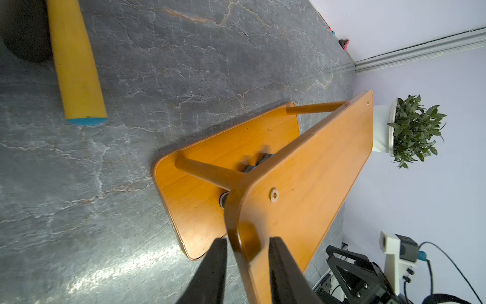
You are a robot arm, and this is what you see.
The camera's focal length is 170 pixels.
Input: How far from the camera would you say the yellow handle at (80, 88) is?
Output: 12.8 cm.
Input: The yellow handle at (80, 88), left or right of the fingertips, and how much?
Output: Left by 12.4 cm.
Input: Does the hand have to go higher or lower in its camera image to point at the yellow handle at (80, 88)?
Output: Up.
